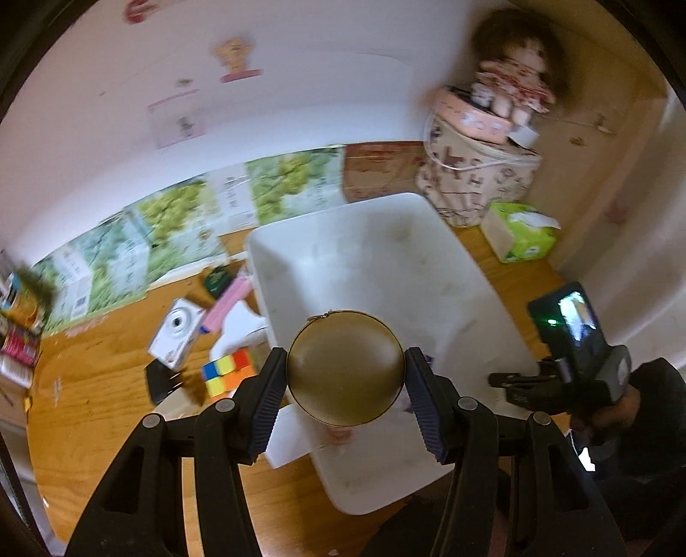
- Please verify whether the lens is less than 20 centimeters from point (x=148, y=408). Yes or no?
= No
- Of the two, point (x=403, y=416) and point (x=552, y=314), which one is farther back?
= point (x=403, y=416)
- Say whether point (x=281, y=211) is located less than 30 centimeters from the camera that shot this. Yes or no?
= No
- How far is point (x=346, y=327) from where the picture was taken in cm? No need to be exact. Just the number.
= 11
